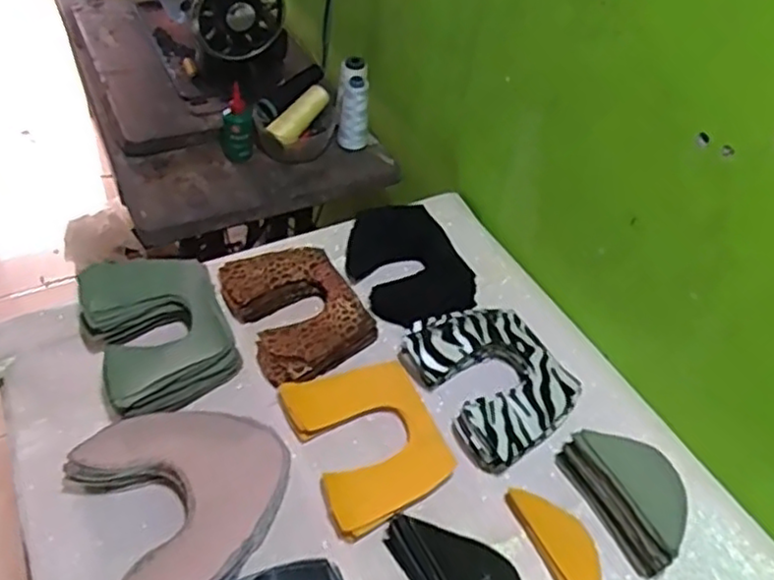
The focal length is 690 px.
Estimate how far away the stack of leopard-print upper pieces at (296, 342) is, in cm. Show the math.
Opposite edges: (263, 253), (326, 373)
True span ≈ 15.1 cm
Span in pixels = √((326 - 263)² + (373 - 253)²) = 136 px
Distance from the camera = focal length × true span / span in pixels = 690 × 15.1 / 136 = 76.6 cm
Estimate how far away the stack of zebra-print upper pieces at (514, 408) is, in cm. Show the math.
Opposite edges: (421, 320), (522, 457)
True span ≈ 17.2 cm
Span in pixels = √((522 - 421)² + (457 - 320)²) = 170 px
Distance from the camera = focal length × true span / span in pixels = 690 × 17.2 / 170 = 69.8 cm
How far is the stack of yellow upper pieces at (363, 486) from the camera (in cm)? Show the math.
Opposite edges: (289, 383), (359, 538)
True span ≈ 16.0 cm
Span in pixels = √((359 - 289)² + (538 - 383)²) = 170 px
Distance from the camera = focal length × true span / span in pixels = 690 × 16.0 / 170 = 64.9 cm
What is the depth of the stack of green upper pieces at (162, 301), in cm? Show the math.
Opposite edges: (82, 335), (233, 335)
True span ≈ 15.8 cm
Span in pixels = 233 - 82 = 151 px
Distance from the camera = focal length × true span / span in pixels = 690 × 15.8 / 151 = 72.2 cm
